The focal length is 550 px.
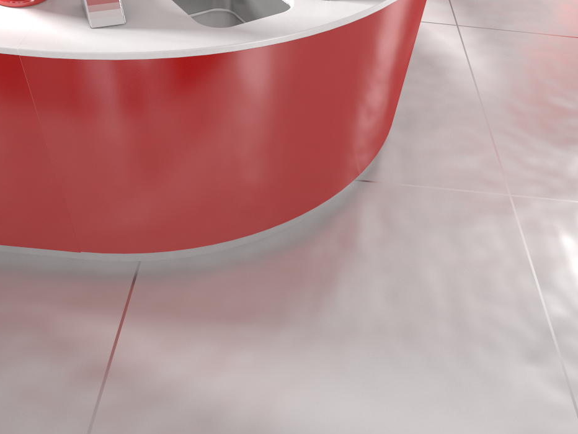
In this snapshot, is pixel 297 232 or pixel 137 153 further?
pixel 297 232

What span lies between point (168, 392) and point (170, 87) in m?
0.91

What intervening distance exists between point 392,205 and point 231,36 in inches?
44.8

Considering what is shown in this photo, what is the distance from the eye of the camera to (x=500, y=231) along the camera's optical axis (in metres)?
2.28

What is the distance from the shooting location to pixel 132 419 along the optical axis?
1622 mm

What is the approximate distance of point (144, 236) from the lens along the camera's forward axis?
1862 mm

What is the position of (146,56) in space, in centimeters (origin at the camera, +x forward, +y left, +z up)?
(137, 36, 40)

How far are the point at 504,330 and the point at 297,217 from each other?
863 mm

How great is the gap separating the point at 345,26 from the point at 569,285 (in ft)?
4.35

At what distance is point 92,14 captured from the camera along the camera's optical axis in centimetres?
141

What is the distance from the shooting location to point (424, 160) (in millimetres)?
2545

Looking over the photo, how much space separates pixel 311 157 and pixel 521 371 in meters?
1.01

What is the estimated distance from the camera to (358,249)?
215 cm

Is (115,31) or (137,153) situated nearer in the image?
(115,31)

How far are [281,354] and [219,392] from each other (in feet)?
0.78

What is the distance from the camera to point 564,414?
1.76m

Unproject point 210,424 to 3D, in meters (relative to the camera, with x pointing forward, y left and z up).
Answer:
(1.63, 0.23, -0.62)

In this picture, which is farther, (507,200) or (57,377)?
(507,200)

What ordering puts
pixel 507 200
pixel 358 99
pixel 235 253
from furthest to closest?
1. pixel 507 200
2. pixel 235 253
3. pixel 358 99

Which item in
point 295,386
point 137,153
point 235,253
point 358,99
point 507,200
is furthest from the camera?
point 507,200

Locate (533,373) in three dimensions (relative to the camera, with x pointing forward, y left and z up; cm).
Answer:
(184, -82, -52)

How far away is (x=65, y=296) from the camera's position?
1888 mm

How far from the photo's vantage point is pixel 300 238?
2160 mm
